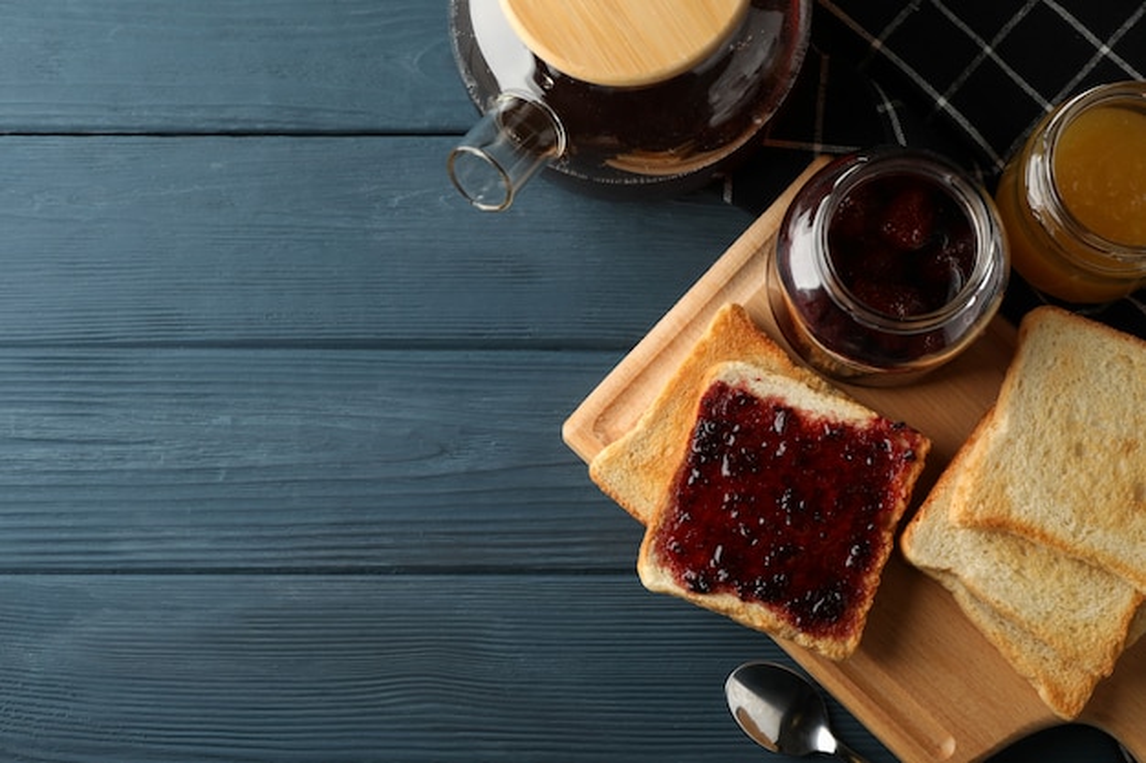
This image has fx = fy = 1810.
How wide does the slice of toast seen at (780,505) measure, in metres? 0.102
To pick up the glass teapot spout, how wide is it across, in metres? 0.028
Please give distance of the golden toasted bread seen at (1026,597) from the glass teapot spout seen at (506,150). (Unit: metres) 0.270
